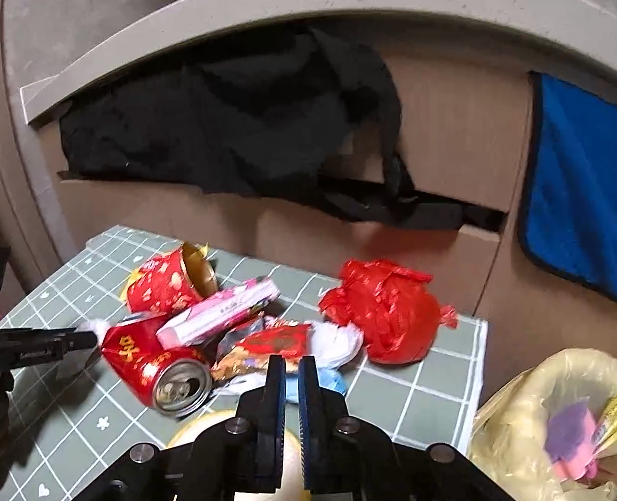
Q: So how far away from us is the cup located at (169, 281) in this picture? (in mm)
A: Looks like 264 millimeters.
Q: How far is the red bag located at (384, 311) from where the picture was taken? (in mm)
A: Close to 235 millimeters.
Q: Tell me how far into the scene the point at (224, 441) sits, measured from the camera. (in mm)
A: About 65 millimeters.
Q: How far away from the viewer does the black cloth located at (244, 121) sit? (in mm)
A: The camera is 297 millimeters from the black cloth located at (244, 121).
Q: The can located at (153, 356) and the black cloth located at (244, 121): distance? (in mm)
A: About 240 millimeters apart.
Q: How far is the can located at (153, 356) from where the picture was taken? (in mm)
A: Roughly 206 millimeters from the viewpoint.
